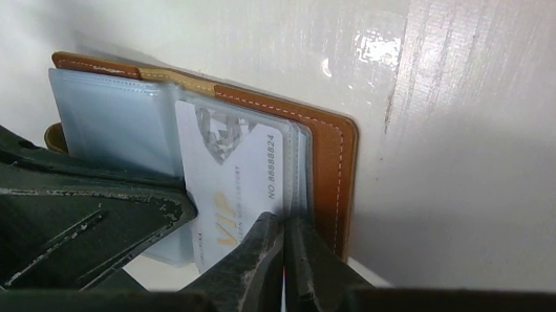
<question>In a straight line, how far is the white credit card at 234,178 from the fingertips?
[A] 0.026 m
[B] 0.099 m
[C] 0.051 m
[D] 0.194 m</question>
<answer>A</answer>
